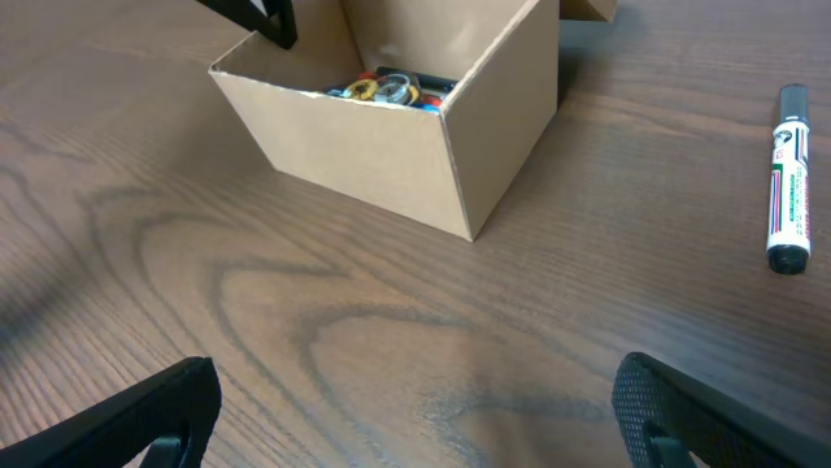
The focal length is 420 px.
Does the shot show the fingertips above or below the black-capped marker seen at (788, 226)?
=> below
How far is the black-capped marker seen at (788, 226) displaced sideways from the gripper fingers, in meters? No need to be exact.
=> right 0.18 meters
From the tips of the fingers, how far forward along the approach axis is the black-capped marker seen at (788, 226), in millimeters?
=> 116 millimeters
